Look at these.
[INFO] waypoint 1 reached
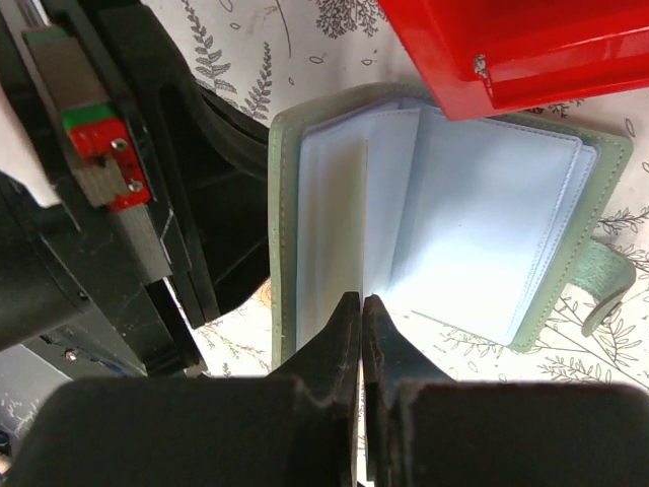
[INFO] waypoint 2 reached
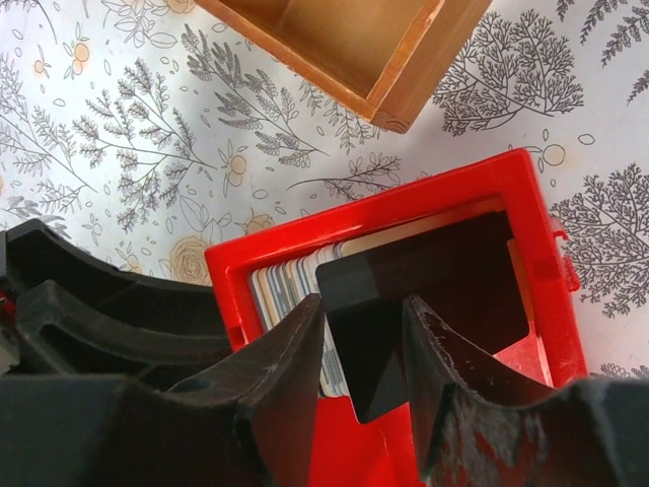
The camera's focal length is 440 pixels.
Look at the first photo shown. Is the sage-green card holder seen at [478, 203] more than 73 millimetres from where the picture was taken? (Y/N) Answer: Y
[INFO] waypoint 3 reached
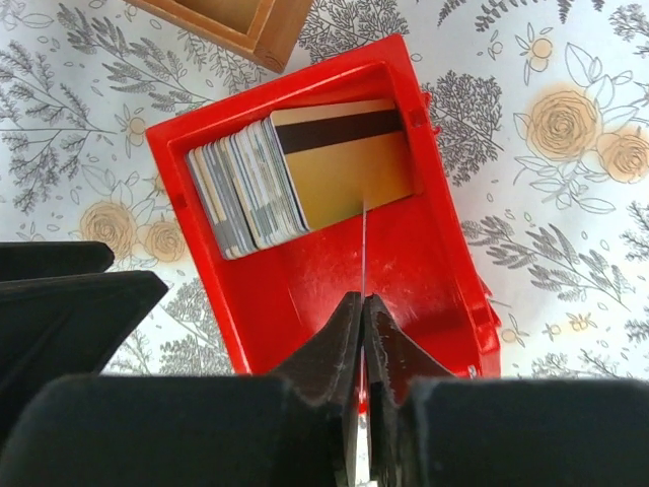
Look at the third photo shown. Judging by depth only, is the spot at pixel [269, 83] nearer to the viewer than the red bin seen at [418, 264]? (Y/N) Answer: Y
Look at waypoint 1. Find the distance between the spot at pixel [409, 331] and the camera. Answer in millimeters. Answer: 223 millimetres
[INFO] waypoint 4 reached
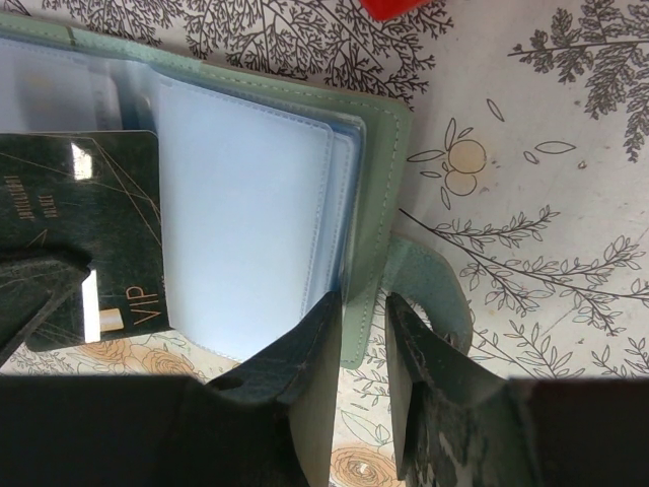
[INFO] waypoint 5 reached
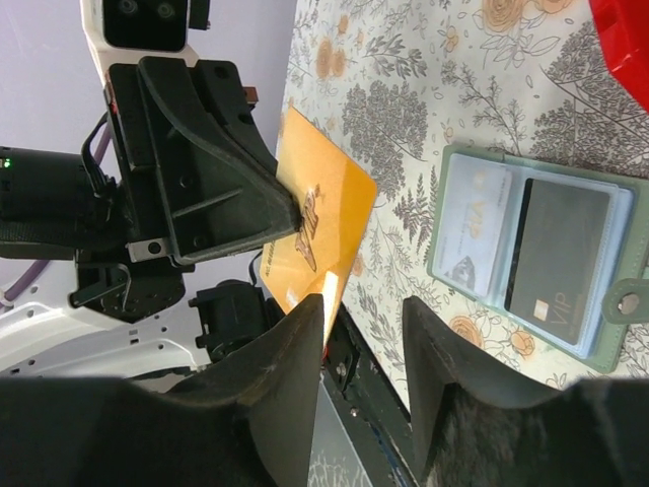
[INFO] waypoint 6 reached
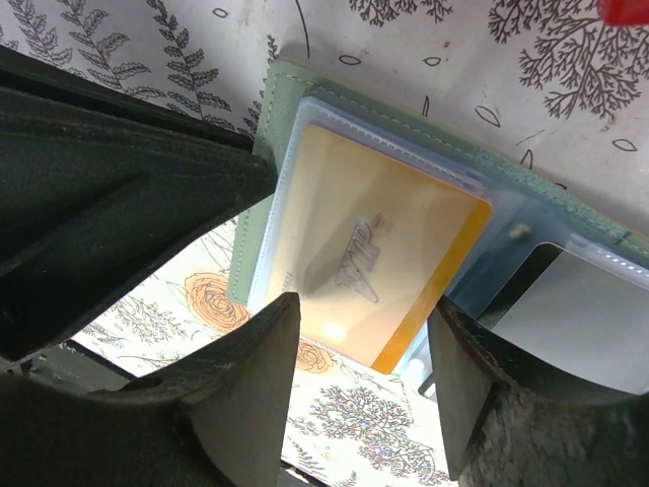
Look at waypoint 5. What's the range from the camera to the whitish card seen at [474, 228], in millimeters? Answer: 295 millimetres
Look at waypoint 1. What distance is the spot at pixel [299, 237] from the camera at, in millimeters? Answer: 127 millimetres
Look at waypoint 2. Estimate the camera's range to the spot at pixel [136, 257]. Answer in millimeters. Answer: 299 millimetres
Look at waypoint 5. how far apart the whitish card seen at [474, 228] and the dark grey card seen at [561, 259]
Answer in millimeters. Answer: 71 millimetres
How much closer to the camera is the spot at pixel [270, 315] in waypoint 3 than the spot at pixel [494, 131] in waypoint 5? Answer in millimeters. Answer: 42 millimetres
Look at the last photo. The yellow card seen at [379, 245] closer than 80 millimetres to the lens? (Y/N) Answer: N
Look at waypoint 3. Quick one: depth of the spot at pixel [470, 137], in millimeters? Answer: 247 millimetres
